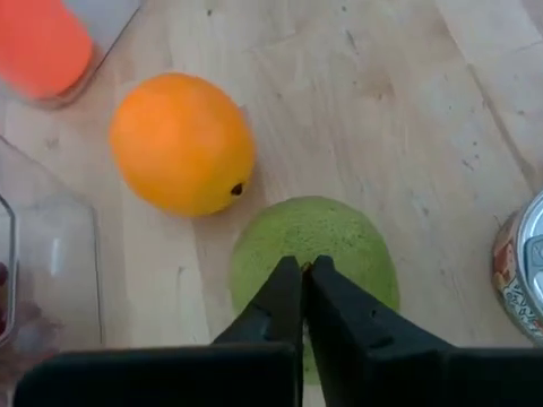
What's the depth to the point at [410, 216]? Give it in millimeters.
197mm
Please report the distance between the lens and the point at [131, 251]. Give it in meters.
0.224m
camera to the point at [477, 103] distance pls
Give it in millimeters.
211mm
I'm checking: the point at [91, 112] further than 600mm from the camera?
no
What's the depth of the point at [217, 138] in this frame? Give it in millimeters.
173mm
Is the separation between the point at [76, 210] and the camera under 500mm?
yes
